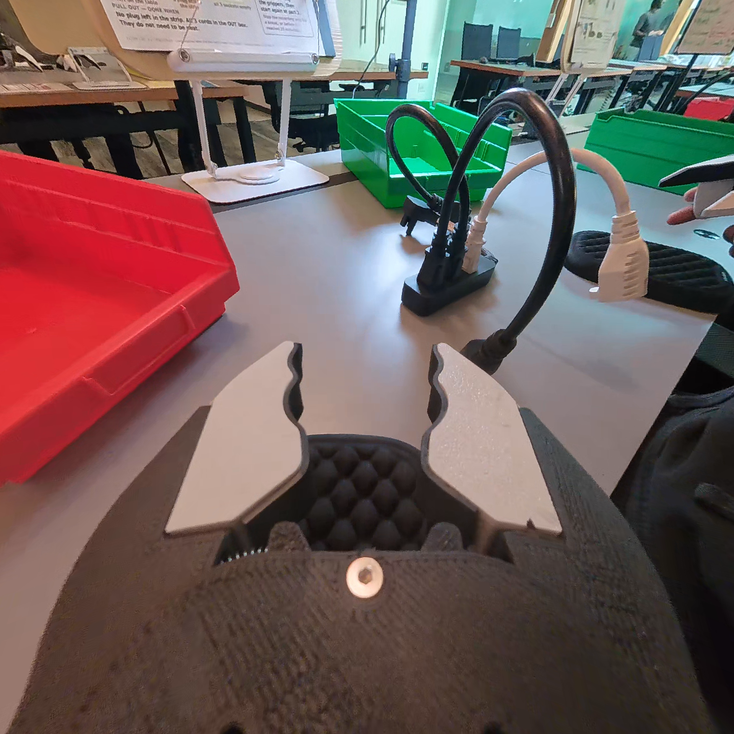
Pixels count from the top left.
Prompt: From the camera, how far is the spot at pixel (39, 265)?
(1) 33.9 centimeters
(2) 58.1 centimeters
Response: 1

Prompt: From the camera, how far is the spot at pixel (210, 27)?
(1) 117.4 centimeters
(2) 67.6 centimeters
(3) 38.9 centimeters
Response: 3

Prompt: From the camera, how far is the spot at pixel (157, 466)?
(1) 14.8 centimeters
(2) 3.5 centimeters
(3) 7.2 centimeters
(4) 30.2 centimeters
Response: 3

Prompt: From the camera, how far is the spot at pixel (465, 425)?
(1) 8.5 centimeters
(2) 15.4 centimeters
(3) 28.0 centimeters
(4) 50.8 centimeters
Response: 1

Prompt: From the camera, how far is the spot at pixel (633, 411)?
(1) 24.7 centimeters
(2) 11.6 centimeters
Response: 1

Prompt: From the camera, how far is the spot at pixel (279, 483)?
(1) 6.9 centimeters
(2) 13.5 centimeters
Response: 1

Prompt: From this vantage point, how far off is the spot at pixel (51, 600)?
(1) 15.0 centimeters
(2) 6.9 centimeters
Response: 1

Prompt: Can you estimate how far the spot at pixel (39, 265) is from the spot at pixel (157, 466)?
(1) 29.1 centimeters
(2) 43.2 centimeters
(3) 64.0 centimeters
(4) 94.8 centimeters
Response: 2

